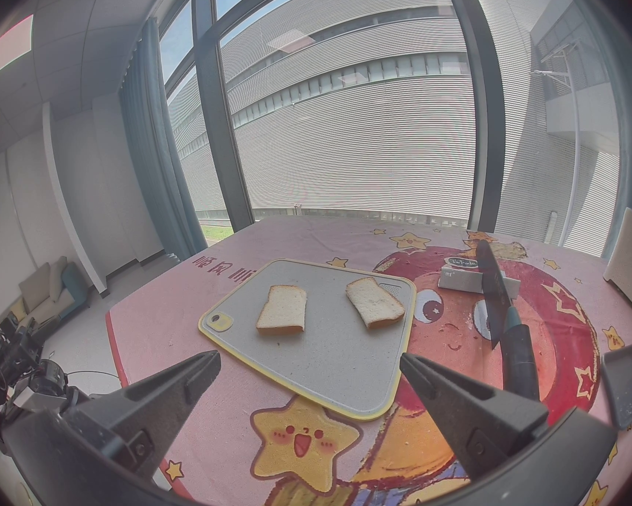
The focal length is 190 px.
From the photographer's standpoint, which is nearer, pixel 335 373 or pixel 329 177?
pixel 335 373

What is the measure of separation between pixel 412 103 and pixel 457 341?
89.5cm

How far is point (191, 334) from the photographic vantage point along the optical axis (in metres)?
0.217

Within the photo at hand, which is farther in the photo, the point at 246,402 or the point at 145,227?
the point at 145,227

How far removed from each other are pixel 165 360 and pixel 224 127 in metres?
1.473

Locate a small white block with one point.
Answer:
[466, 281]

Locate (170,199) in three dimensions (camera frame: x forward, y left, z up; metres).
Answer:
(1.544, 1.390, 0.526)

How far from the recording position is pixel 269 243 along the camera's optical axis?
18.03 inches

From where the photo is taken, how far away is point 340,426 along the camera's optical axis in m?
0.115

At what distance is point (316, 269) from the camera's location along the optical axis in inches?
12.57

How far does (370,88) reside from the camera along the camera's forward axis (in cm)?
69.1

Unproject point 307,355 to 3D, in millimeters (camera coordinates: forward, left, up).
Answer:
(176, 8, -101)

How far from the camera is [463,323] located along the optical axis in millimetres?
179

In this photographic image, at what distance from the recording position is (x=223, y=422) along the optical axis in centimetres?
12.0

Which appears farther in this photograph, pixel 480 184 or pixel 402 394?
pixel 480 184

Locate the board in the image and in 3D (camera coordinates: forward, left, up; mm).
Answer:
[327, 362], at (167, -11, -104)

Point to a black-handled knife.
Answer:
(507, 317)

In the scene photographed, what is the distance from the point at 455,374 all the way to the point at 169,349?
291 mm

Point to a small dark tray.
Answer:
(627,384)

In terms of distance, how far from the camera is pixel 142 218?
238.2 centimetres

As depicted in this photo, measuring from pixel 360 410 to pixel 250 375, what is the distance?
0.108 m
